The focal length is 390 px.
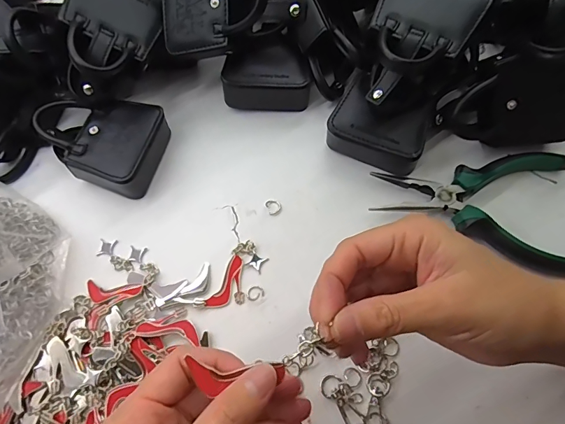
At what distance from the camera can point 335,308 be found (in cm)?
18.4

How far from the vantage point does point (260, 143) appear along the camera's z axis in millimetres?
350

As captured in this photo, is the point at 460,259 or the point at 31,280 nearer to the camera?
the point at 460,259

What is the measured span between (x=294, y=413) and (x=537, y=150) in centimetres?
28.5

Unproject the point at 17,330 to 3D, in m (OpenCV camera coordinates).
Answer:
(-0.194, 0.086, 0.282)

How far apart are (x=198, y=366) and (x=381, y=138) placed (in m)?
0.211

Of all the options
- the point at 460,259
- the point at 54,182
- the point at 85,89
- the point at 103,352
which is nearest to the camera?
the point at 460,259

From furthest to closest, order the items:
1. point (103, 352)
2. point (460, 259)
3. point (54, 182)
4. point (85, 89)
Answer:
1. point (54, 182)
2. point (85, 89)
3. point (103, 352)
4. point (460, 259)

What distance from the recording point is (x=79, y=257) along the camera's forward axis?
312mm

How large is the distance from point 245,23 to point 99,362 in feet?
0.884

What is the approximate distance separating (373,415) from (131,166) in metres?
0.251

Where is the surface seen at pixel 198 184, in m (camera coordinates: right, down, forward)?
(-0.072, -0.024, 0.334)

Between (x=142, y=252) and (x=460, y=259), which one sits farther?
(x=142, y=252)

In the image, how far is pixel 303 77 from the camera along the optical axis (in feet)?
1.098

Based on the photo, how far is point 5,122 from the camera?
32.4 centimetres

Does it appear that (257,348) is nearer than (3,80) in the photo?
Yes

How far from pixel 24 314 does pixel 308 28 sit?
0.313 metres

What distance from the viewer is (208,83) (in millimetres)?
377

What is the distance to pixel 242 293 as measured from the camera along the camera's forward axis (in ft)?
0.973

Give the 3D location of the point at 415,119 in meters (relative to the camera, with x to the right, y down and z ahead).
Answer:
(0.104, -0.073, 0.309)

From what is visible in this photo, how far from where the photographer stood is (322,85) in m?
0.336

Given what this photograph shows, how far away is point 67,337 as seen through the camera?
0.284 meters

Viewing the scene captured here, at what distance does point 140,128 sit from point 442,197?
248mm
